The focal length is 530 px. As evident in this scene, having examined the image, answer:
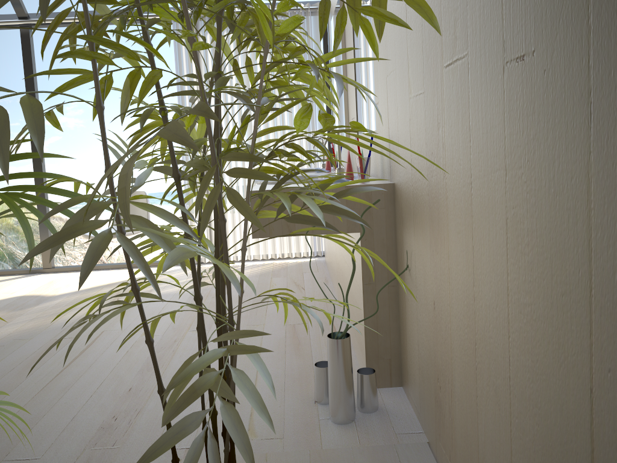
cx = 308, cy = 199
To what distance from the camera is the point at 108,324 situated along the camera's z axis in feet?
9.86

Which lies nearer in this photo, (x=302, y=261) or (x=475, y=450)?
(x=475, y=450)

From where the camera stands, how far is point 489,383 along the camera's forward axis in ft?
3.53

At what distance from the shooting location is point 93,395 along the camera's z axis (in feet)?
6.86

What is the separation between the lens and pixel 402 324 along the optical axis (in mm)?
1955

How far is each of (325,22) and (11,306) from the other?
3.48 meters

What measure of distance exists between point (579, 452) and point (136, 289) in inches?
26.6

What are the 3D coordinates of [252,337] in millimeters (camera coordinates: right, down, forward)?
(-280, 688, 2654)

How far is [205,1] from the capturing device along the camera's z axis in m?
0.81

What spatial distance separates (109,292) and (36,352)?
2.12 metres

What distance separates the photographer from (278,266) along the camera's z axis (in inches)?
170

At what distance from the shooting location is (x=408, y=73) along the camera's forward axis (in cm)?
163

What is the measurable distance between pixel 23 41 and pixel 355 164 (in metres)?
3.11

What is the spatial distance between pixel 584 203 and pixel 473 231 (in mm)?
435

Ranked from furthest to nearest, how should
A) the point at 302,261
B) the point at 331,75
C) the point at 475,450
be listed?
the point at 302,261 > the point at 475,450 > the point at 331,75

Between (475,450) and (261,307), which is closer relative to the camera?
(475,450)

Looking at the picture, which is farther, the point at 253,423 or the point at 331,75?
the point at 253,423

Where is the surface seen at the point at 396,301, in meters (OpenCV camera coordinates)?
(0.33, 0.38, 1.99)

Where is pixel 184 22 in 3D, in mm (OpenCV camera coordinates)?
(-203, -289, 869)

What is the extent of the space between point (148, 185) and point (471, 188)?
46.5ft

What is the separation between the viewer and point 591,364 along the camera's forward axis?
693 mm

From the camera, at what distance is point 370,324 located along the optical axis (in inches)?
78.6

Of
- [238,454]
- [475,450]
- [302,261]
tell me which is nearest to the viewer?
[475,450]
